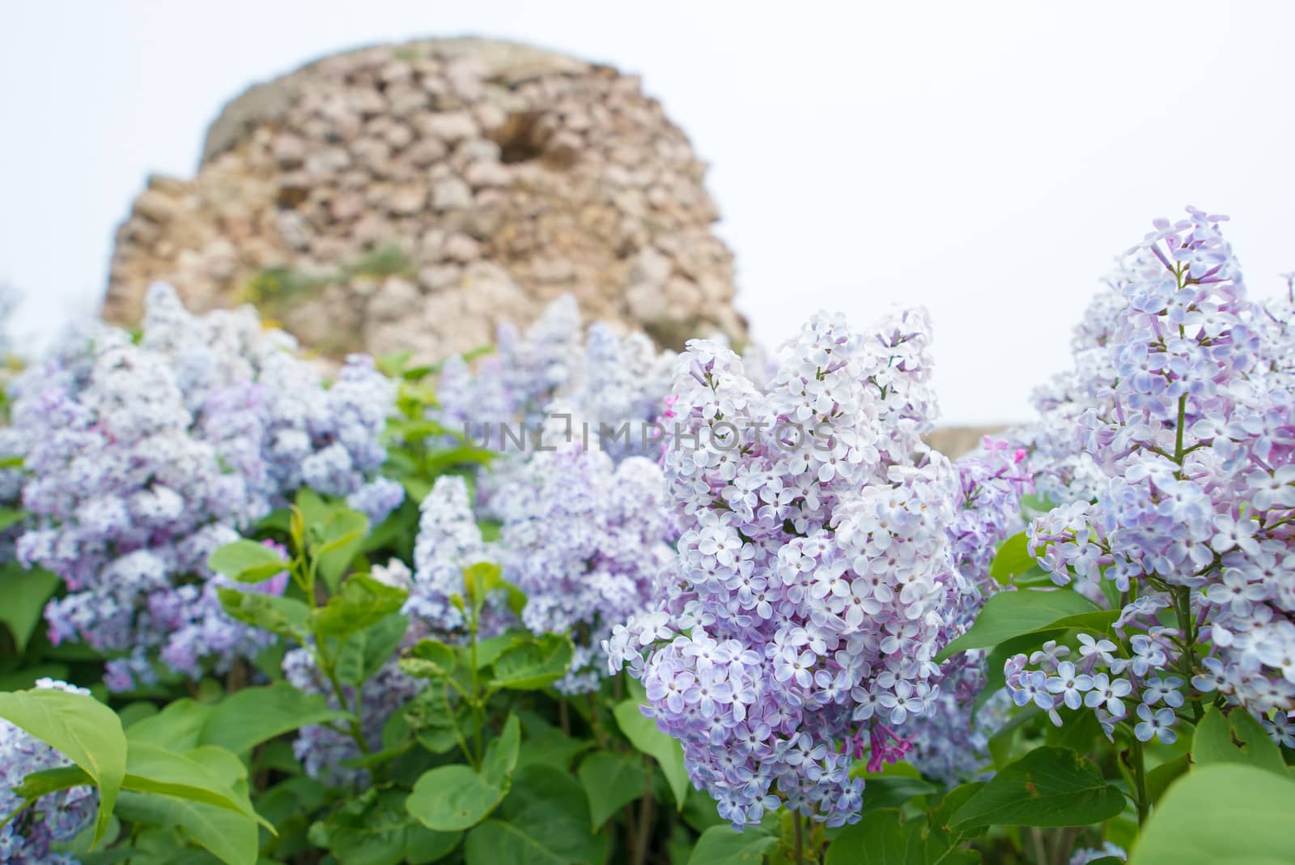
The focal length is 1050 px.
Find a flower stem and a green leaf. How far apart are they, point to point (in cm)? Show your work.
Flower stem: at (1140, 784), depth ~ 42.4 cm
Green leaf: at (1042, 794), depth ~ 41.3 cm
Difference across the image ~ 4.3 cm
Depth difference = 42.4 - 41.3 = 1.1 cm
Straight-line distance = sqrt(difference across the image**2 + depth difference**2) = sqrt(4.3**2 + 1.1**2) = 4.4 cm
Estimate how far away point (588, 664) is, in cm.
61.8
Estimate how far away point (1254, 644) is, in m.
0.347
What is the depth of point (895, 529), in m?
0.383
